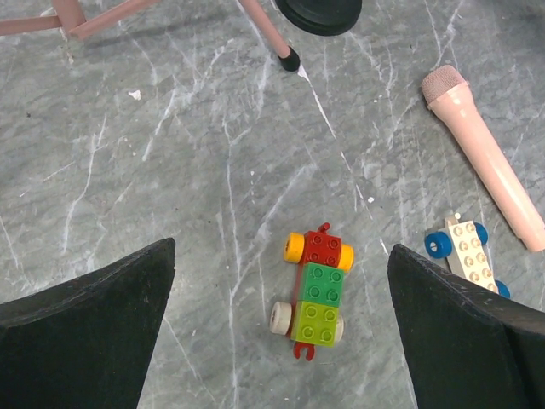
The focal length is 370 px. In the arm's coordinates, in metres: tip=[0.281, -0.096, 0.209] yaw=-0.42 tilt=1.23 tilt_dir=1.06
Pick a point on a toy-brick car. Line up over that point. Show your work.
Toy-brick car: at (316, 293)
Where the gripper would land: (234, 294)
Gap right in the picture ≈ 0.062 m
Gap up in the picture ≈ -0.001 m
Picture right, in the arm's axes = (cos(yaw), sin(yaw)) = (cos(-0.42), sin(-0.42)) = (0.913, -0.408)
Picture up, in the arm's axes = (-sin(yaw), cos(yaw)) = (0.408, 0.913)
Move = gap right × picture right + gap up × picture up = 0.062 × (0.913, -0.408) + (-0.001) × (0.408, 0.913) = (0.056, -0.026) m
New position = tip + move = (0.281, -0.096) + (0.056, -0.026) = (0.337, -0.122) m
Distance to move = √(0.056² + (-0.026)²) = 0.062 m
Already lined up (within 0.02 m)? 0.062 ≥ 0.02, so no
